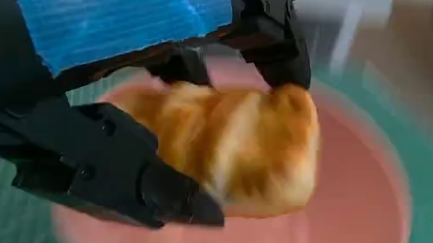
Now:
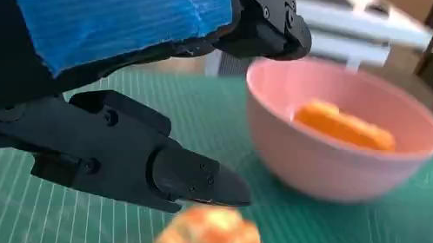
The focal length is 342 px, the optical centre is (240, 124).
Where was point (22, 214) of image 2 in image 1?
out of view
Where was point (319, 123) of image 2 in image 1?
hidden
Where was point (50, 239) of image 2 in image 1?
out of view
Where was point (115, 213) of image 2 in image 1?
out of view
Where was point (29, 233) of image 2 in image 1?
out of view
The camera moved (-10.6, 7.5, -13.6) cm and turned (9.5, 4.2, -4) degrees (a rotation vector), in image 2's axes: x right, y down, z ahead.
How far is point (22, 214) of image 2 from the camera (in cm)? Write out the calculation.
Same point in image 1: out of view, so can't triangulate
Depth by eye: about 24.6 cm
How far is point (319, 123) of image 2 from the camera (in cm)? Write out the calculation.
Same point in image 1: hidden, so can't triangulate
Depth by eye: about 34.0 cm
